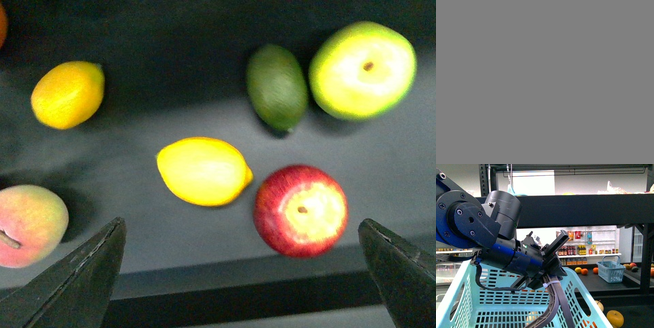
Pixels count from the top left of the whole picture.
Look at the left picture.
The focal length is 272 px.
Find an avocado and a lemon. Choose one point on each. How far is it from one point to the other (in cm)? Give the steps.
Avocado: pixel (276, 86), depth ≈ 24.4 cm
Lemon: pixel (203, 171), depth ≈ 24.9 cm
Gap across the image ≈ 10.1 cm
Depth gap = 24.9 - 24.4 = 0.5 cm
Total distance = sqrt(gap across the image^2 + depth gap^2) = sqrt(10.1^2 + 0.5^2) = 10.1 cm
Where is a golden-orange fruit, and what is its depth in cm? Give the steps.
Pixel: (67, 93)
Edge pixels: (67, 62), (67, 128)
Apparent size = 128 - 62 = 66 px
True size ≈ 7.0 cm
Depth = focal length * true size / apparent size = 272 * 7.0 / 66 = 28.8 cm
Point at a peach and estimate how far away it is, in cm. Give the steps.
Pixel: (27, 224)
Edge pixels: (34, 185), (34, 262)
Apparent size = 262 - 185 = 77 px
True size ≈ 7.9 cm
Depth = focal length * true size / apparent size = 272 * 7.9 / 77 = 27.9 cm
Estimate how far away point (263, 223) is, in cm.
22.8
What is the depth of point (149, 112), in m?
0.31
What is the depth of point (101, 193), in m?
0.31
